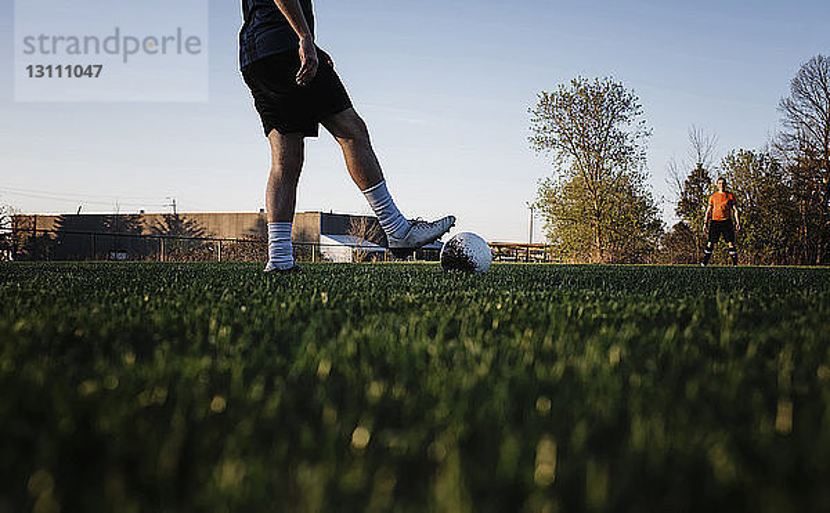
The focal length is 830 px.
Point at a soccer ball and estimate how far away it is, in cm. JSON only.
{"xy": [466, 253], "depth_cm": 362.7}
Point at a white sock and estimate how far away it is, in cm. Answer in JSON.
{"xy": [386, 210], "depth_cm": 338.0}
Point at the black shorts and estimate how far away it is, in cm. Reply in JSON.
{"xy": [293, 97], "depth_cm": 316.1}
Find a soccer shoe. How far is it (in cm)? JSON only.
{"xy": [419, 235], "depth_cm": 341.5}
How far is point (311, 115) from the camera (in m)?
3.200
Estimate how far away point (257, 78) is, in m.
3.208
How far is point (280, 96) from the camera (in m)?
3.174
